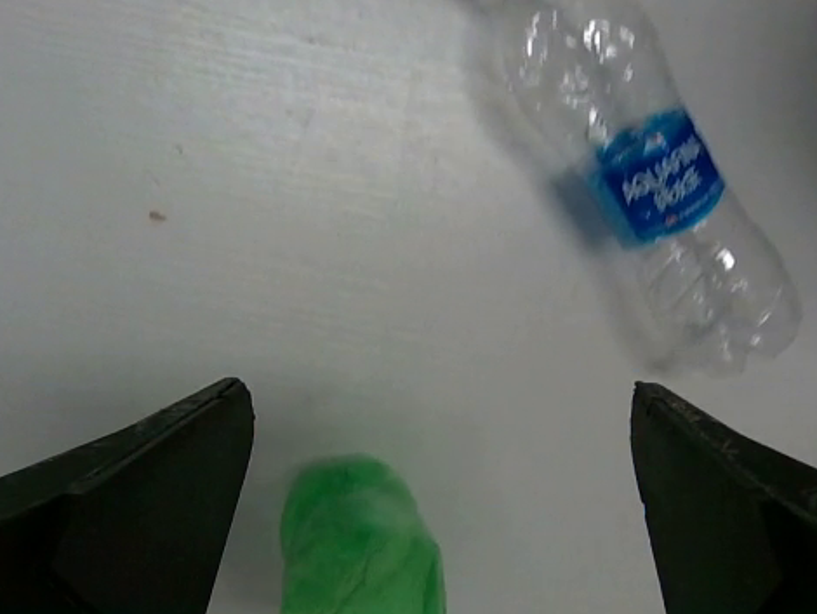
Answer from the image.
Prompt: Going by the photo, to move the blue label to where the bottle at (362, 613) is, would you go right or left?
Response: Left.

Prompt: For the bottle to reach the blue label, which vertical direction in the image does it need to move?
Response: Up.

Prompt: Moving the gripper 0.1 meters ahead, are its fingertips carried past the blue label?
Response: No.

